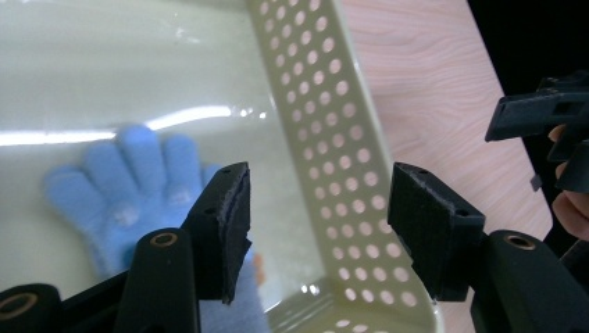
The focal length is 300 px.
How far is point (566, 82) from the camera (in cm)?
18.2
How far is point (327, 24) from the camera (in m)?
0.195
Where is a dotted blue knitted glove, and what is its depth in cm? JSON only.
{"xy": [124, 197], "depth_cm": 15.1}
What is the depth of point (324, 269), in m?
0.231
